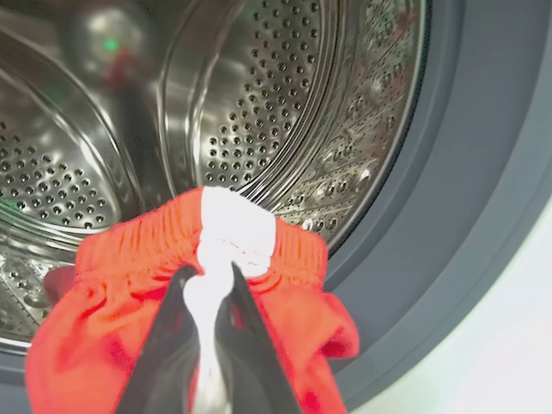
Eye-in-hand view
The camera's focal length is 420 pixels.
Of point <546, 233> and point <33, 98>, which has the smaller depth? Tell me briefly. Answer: In the comparison between point <546, 233> and point <33, 98>, the closer to the camera is point <546, 233>.
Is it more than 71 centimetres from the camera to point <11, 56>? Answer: no
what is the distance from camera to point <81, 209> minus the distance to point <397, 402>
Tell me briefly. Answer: From the viewpoint, point <81, 209> is farther than point <397, 402> by approximately 23.8 centimetres.
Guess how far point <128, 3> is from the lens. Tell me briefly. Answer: From the viewpoint of this photo, point <128, 3> is 36.4 centimetres away.
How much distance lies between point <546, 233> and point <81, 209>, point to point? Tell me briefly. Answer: The distance from point <546, 233> to point <81, 209> is 40.6 centimetres.
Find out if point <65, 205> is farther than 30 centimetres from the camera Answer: yes
